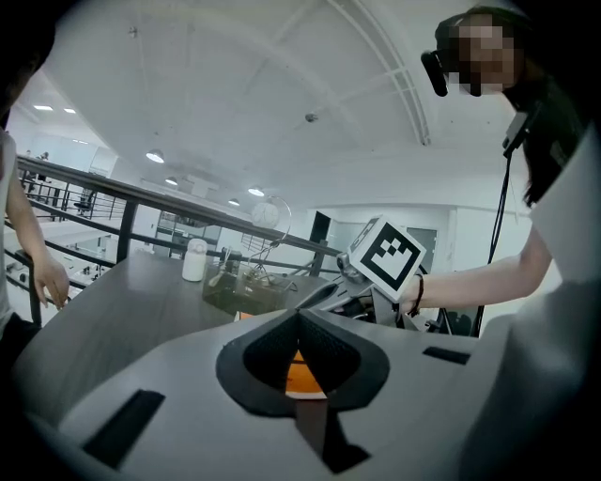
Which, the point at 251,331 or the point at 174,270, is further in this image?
the point at 174,270

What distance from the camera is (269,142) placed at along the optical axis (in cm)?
317.5

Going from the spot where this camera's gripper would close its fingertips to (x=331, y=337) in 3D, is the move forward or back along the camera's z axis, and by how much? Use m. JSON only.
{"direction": "back", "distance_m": 0.039}

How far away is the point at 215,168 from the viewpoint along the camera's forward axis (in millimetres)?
4469

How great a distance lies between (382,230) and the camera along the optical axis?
134mm

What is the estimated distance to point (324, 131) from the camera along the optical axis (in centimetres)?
257.8

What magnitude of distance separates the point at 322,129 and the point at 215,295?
342.8cm

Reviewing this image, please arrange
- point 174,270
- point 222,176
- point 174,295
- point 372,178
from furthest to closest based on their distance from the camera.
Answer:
1. point 222,176
2. point 372,178
3. point 174,270
4. point 174,295

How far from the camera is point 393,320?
0.125m

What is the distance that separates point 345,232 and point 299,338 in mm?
5102

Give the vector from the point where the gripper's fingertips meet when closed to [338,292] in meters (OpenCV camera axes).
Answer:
(0.041, 0.010, 0.055)

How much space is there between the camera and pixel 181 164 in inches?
158.69

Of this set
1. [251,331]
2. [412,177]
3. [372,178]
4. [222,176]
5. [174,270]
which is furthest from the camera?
[222,176]

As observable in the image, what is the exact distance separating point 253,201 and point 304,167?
115.64 inches

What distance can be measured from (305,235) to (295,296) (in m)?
4.139

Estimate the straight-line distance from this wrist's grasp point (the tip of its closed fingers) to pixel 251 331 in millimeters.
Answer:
51

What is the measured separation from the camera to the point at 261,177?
4810 mm

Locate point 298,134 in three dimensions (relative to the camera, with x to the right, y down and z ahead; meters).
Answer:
(-0.008, -2.443, 2.829)

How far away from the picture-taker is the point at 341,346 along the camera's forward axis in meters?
0.065

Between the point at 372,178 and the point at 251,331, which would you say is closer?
the point at 251,331

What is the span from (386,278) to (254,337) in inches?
4.99

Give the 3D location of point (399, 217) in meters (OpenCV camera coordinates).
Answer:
(2.904, -0.667, 3.555)

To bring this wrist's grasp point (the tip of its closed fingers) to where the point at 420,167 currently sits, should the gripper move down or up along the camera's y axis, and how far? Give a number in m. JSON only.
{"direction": "up", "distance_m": 1.366}

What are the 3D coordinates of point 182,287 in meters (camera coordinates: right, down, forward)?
(-0.337, 0.135, 0.335)

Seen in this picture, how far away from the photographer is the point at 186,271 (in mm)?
380

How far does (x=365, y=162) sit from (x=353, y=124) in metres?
0.861

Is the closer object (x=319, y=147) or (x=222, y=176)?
(x=319, y=147)
